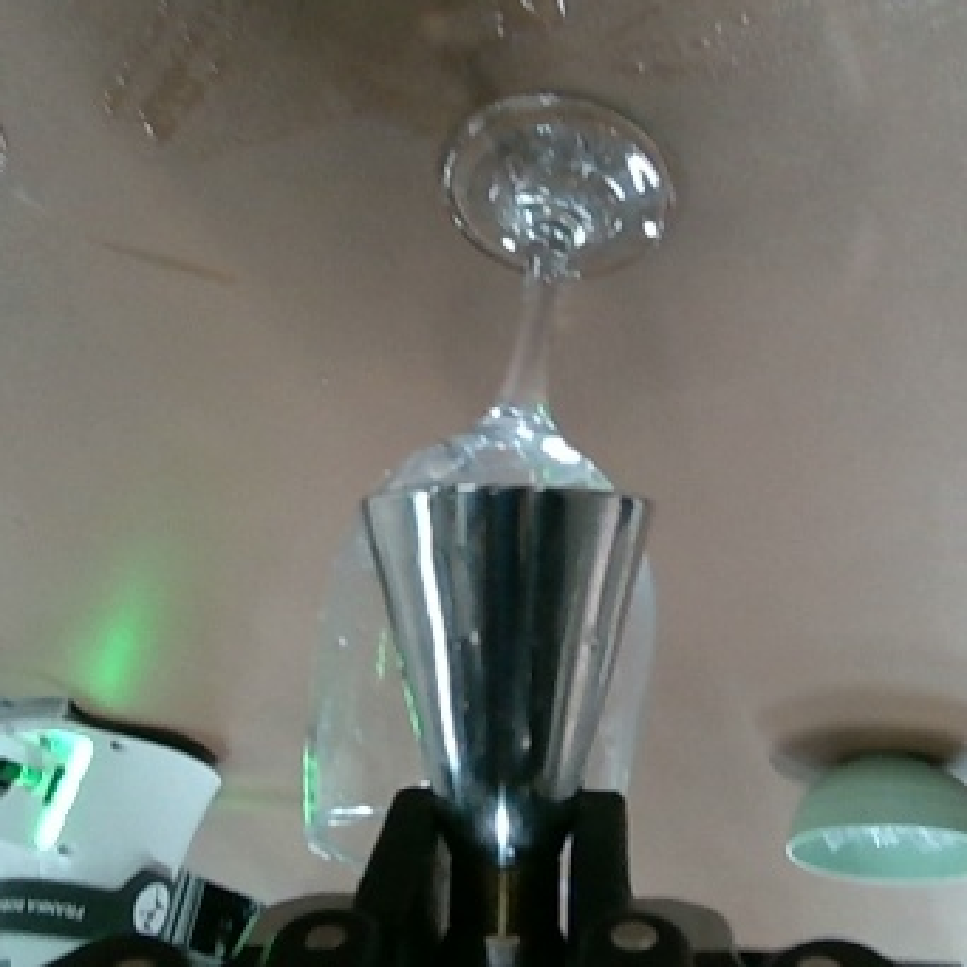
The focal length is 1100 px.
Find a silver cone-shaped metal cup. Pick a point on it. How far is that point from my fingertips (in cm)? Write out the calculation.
Where the fingertips would meet: pixel (505, 895), depth ≈ 16.4 cm
Silver cone-shaped metal cup: pixel (504, 581), depth ≈ 14.0 cm
Ahead = object depth − fingertip depth = 14.0 − 16.4 = -2.4 cm
Right of the fingertips ≈ 0.1 cm
Down from the fingertips ≈ -5.0 cm
Distance = √(ahead² + right² + down²) = √((-2.4)² + 0.1² + (-5.0)²) = 5.5 cm
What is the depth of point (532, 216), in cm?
33.4
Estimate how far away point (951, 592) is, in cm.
51.1
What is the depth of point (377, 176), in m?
0.330
